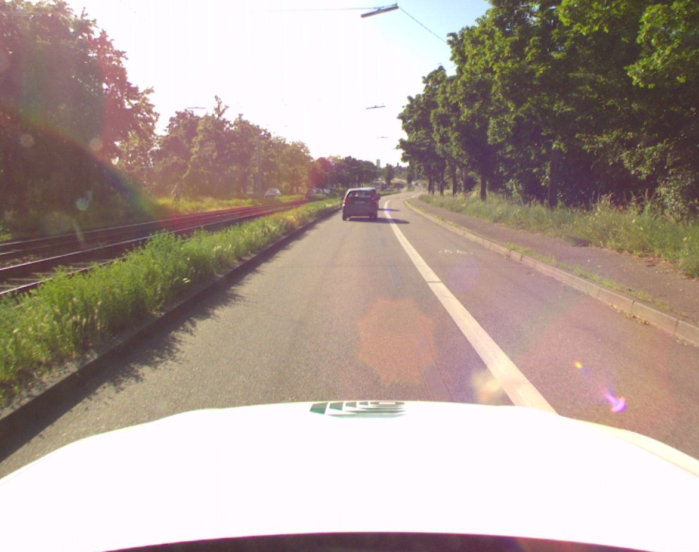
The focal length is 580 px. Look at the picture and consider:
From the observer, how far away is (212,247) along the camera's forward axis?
903 cm

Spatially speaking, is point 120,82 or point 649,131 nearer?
point 649,131

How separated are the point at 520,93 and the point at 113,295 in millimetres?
15054

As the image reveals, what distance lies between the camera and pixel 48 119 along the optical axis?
30446 millimetres

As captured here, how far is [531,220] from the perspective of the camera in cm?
1893

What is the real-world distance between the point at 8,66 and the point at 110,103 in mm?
4902

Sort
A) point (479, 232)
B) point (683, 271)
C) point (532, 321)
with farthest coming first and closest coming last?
point (479, 232) > point (683, 271) > point (532, 321)

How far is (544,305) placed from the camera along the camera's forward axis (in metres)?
7.56

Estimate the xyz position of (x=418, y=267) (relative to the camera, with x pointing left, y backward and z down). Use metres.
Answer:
(-1.29, -10.82, -0.18)

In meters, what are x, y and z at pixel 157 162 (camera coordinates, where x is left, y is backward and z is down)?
(22.00, -65.52, -13.00)

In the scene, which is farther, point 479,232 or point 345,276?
point 479,232

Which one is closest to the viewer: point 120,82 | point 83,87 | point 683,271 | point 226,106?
point 683,271

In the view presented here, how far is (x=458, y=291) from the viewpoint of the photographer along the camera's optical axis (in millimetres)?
8413

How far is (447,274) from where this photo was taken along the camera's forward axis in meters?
10.1

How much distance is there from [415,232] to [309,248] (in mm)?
6264

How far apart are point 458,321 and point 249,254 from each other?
6.52 metres

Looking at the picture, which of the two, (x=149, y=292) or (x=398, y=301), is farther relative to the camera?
(x=398, y=301)

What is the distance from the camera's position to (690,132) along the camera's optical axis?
15634 mm

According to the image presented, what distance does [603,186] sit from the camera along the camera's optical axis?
24330mm

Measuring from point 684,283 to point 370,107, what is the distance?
39921 mm

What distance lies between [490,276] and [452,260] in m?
2.20

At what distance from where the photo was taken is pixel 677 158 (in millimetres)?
19958

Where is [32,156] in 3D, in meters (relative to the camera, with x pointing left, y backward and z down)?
(15.94, -28.62, -5.98)
